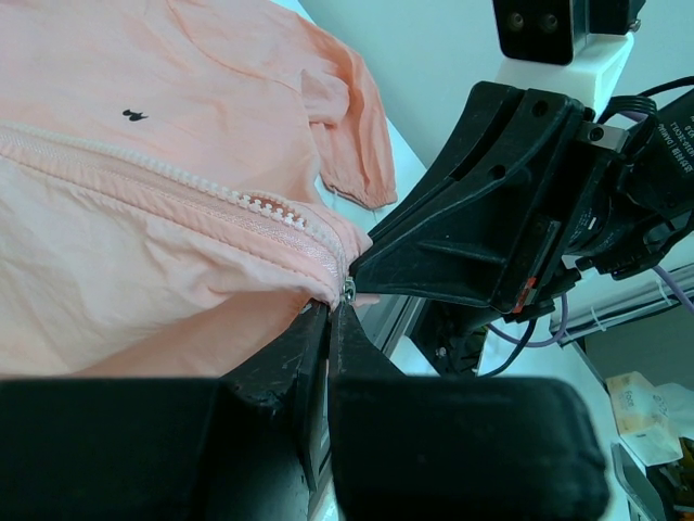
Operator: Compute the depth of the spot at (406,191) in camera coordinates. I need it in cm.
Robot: 63.1 cm
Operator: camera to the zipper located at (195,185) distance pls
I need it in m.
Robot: 0.132 m
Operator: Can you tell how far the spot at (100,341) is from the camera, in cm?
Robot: 15.8 cm
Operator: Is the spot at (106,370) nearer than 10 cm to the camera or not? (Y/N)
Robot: N
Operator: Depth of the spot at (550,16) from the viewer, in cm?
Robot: 18.9 cm
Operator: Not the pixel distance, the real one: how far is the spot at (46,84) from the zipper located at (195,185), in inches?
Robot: 9.6 in
